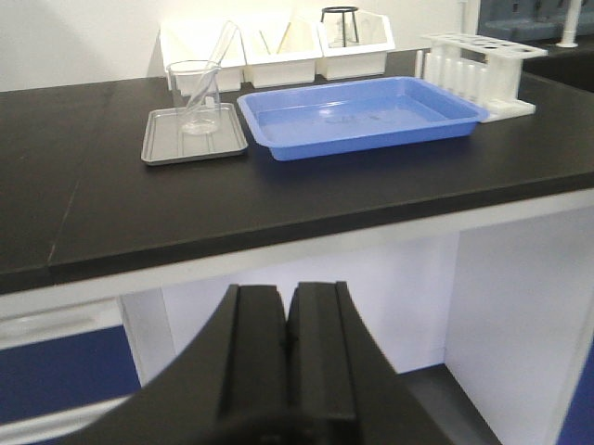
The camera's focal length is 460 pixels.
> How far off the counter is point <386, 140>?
Around 0.015m.
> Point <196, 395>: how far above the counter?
Around 0.187m.
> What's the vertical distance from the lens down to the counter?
Around 0.250m.
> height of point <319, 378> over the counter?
Around 0.181m.
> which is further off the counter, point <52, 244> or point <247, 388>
Point <247, 388>.
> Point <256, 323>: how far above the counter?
Around 0.177m.
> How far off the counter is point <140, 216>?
Around 0.000m.
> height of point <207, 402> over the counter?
Around 0.188m.
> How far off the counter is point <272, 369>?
Around 0.179m.
